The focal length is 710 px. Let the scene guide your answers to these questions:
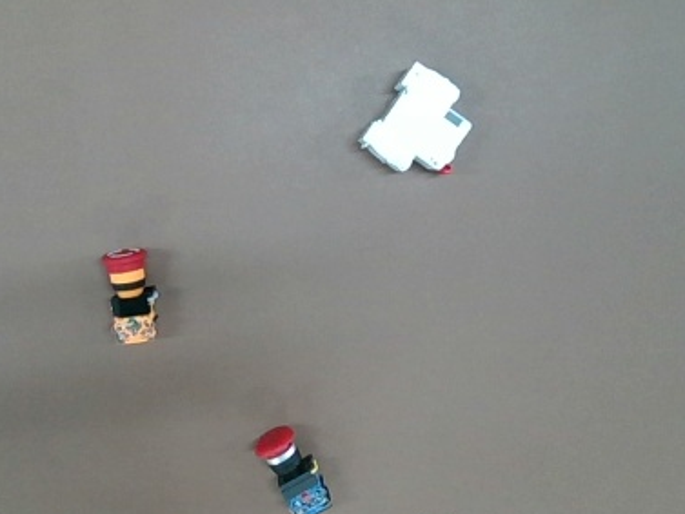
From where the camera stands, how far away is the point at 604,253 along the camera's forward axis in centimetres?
63.2

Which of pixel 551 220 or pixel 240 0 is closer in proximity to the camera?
pixel 240 0

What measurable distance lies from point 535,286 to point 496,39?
21.0 cm

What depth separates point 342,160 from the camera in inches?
23.61

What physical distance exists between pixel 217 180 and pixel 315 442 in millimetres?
248

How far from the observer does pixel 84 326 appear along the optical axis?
1.950ft

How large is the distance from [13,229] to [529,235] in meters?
0.443

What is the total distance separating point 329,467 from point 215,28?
1.295 feet

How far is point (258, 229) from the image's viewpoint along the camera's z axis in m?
0.600

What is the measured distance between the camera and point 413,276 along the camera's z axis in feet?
2.029

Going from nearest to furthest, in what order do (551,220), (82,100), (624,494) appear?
1. (82,100)
2. (551,220)
3. (624,494)

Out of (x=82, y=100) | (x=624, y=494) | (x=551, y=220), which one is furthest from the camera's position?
(x=624, y=494)

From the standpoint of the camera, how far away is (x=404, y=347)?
62.6cm

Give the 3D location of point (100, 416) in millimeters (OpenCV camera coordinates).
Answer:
(-217, 144, 606)

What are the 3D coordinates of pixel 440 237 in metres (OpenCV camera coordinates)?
(0.082, -0.017, 0.616)

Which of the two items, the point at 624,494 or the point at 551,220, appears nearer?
the point at 551,220

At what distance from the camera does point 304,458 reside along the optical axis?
0.625 meters

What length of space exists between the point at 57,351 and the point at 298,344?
21.4cm

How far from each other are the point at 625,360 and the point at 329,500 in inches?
11.33

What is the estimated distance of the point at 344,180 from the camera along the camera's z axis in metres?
0.602

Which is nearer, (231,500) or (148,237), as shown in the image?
(148,237)

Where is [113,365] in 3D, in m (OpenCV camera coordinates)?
(-0.203, 0.097, 0.602)

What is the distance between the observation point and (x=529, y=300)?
2.070 feet
